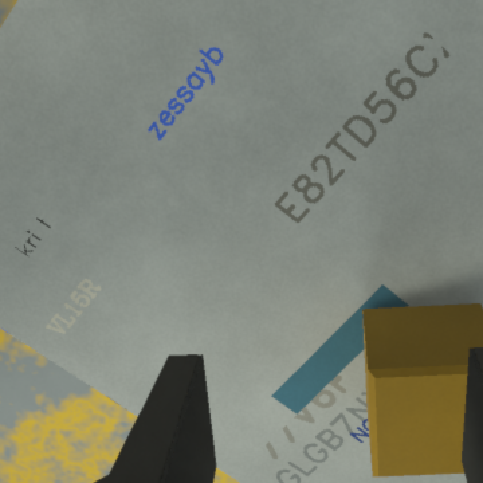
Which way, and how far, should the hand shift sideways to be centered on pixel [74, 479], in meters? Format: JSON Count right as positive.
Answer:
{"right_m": -0.077}
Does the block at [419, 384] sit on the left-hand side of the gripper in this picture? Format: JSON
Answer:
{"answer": false}
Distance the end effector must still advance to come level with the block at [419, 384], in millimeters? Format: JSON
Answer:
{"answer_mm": 22}
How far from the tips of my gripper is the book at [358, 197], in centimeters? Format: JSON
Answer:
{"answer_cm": 5.5}
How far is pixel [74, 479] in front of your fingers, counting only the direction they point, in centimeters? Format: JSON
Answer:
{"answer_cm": 6.0}
